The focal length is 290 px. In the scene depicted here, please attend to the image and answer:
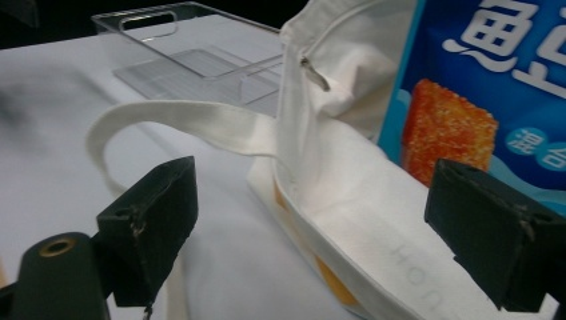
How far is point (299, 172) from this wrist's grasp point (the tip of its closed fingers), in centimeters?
5.6

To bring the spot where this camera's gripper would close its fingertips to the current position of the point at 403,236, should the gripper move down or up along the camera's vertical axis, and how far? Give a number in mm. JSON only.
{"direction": "down", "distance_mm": 34}

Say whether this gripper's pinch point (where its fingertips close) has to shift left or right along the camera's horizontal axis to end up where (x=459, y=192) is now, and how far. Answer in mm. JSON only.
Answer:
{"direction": "right", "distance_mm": 40}

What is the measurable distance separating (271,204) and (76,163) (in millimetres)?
197

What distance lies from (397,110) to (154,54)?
0.255m

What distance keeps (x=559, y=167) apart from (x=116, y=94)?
44.1 centimetres

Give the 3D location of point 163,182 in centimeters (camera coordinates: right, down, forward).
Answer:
(-3.2, 0.6, 7.7)

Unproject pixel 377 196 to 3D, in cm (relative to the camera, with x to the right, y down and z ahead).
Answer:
(5.4, 2.1, 16.5)

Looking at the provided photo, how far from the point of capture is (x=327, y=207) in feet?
0.563

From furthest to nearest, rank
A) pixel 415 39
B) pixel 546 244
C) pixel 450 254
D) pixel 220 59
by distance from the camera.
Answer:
pixel 220 59, pixel 415 39, pixel 450 254, pixel 546 244

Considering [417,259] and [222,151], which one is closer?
[417,259]

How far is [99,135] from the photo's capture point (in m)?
0.157

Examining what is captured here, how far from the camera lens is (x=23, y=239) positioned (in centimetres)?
21.1

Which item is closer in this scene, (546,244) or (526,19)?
(546,244)

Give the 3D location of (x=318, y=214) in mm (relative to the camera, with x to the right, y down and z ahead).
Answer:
(21, 31, 167)

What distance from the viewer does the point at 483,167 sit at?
175 millimetres

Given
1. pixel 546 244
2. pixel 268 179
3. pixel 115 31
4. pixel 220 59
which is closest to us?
pixel 546 244

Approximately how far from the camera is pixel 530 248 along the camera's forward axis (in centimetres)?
6.1

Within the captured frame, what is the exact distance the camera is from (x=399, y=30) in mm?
265

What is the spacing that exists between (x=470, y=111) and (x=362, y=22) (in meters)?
0.133

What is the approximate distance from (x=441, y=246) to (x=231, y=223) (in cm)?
14.7

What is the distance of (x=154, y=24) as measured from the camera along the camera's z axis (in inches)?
18.06

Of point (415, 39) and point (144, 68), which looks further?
point (144, 68)

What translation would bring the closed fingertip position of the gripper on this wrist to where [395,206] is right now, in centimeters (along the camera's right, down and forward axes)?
(5.4, 1.9, 4.7)

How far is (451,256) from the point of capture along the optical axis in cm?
14.4

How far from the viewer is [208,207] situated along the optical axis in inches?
9.53

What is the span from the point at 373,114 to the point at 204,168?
179mm
